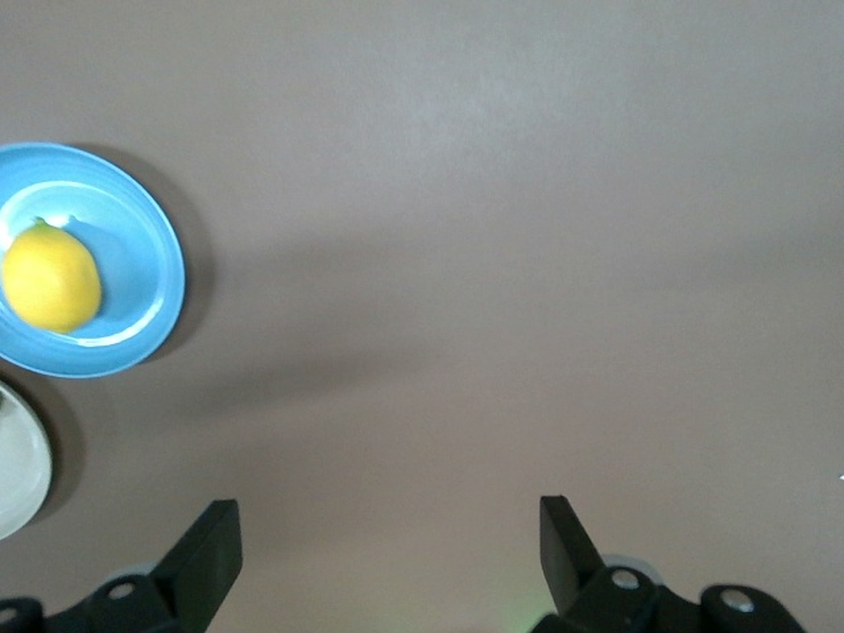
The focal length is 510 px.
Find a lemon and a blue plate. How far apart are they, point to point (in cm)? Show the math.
Lemon: at (50, 277), depth ≈ 38.9 cm
Blue plate: at (66, 185), depth ≈ 42.1 cm
Offset across the image ≈ 8.0 cm
Depth offset = 42.1 - 38.9 = 3.2 cm
Total distance = √(offset across the image² + depth offset²) = √(8.0² + 3.2²) = 8.6 cm
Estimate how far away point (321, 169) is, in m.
0.442
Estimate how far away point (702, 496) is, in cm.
57.3
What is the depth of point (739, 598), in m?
0.094
